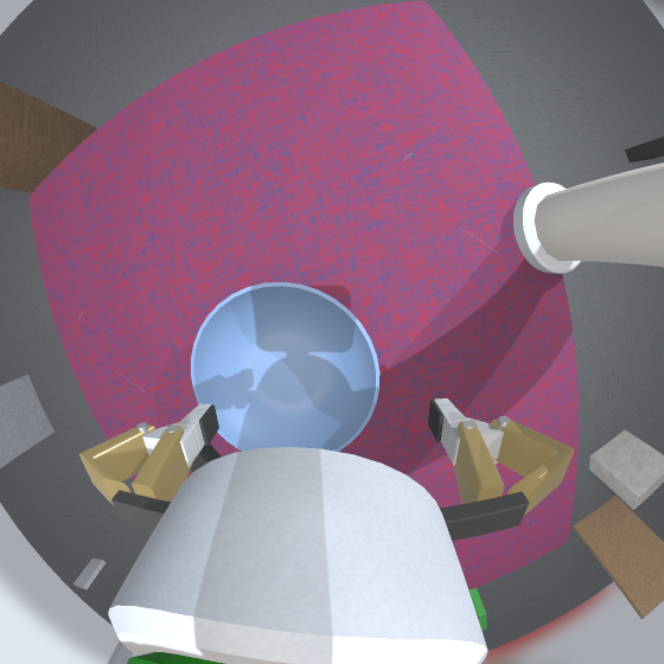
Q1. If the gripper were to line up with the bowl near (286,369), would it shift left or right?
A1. Left

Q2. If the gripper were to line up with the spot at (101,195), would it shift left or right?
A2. Left

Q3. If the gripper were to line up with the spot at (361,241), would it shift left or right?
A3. Right

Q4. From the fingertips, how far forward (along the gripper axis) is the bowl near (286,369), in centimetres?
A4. 13.5 cm

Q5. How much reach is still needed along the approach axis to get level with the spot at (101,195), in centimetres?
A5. 15.0 cm

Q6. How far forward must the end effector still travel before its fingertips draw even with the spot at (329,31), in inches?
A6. 6.3 in

